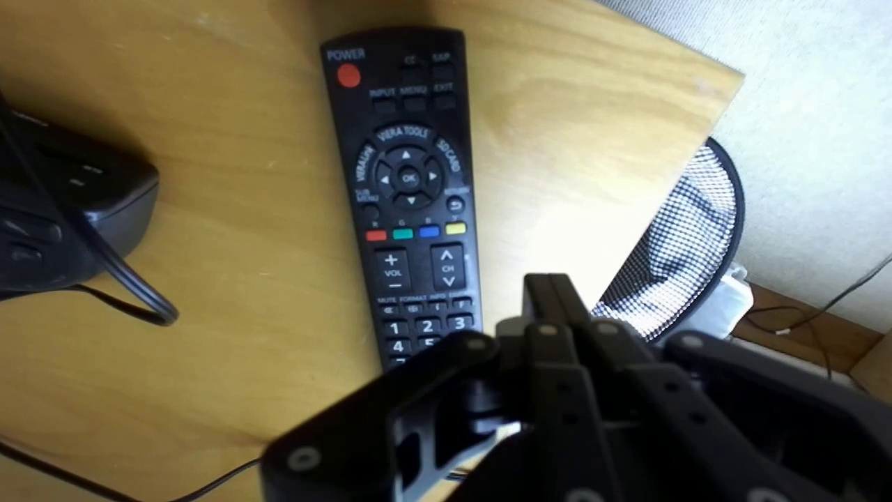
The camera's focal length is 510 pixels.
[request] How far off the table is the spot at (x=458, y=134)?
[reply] 20 mm.
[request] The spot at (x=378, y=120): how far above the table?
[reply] 19 mm.
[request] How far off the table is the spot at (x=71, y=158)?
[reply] 17 mm.
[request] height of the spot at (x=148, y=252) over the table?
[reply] 0 mm.
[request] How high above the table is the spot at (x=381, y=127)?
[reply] 20 mm.
